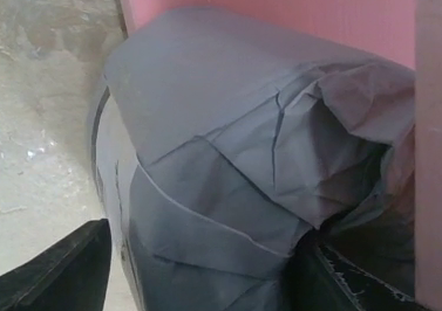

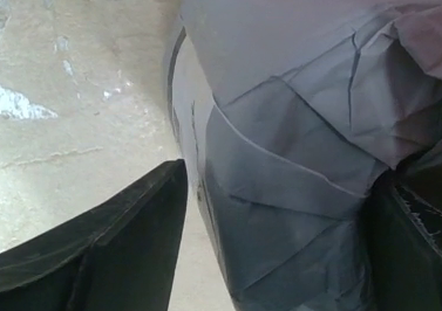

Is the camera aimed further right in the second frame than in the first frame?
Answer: no
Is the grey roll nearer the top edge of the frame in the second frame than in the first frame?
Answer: yes
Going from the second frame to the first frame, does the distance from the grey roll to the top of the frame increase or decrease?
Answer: increase
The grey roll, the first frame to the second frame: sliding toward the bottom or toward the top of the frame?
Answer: toward the top
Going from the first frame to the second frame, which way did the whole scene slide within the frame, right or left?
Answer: right
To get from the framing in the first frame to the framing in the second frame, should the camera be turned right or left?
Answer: left
